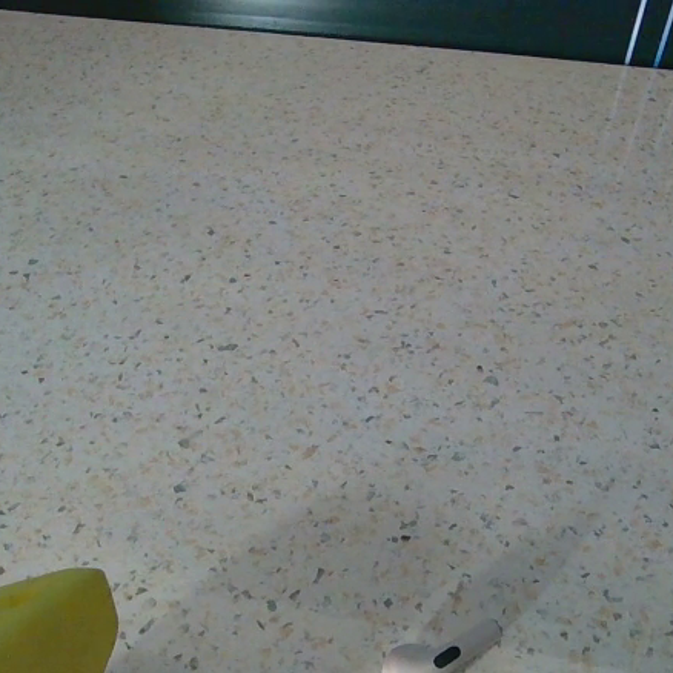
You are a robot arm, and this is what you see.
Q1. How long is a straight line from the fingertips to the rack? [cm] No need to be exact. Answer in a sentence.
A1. I don't see a rack.

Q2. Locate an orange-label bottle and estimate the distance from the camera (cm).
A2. No orange-label bottle in view, so I can't say.

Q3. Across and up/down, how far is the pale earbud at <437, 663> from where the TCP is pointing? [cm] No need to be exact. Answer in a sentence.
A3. The offset is 1 centimetre to the right and 6 centimetres down.

